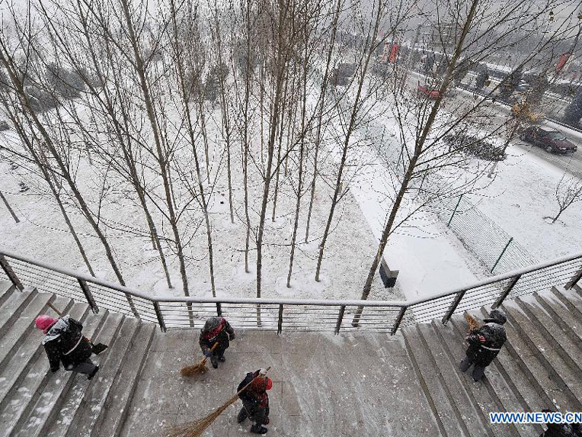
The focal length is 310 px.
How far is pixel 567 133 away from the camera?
26.1m

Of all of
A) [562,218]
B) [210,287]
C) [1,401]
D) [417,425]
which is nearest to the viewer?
[1,401]

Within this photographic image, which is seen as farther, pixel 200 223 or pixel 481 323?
pixel 200 223

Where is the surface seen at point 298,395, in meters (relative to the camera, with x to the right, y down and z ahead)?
(0.14, 3.48, 6.19)

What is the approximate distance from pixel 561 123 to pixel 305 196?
80.5ft

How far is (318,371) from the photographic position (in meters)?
6.60

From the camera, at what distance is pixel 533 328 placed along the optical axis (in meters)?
7.06

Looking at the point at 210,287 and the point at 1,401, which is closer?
the point at 1,401

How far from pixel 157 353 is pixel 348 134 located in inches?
279

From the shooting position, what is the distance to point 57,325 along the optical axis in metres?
5.18

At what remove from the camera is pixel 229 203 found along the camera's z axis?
16564 mm

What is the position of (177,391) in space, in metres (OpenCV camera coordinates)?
(-2.20, 3.33, 5.95)

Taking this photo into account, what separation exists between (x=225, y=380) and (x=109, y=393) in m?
2.11

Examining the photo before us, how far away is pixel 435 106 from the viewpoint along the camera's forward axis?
6392 millimetres

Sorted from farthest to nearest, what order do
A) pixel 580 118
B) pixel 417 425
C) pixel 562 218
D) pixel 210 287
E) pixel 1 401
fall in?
pixel 580 118 → pixel 562 218 → pixel 210 287 → pixel 417 425 → pixel 1 401

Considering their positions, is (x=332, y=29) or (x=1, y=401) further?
(x=332, y=29)

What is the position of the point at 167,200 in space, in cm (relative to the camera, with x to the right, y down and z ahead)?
(-309, -45, 771)

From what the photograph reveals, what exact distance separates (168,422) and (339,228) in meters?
12.2

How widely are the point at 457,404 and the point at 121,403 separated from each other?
6263 mm

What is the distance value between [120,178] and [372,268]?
18.2 m

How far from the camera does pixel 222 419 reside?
5.73 meters

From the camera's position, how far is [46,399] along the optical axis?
16.9 feet

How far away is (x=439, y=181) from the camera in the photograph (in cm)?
2030
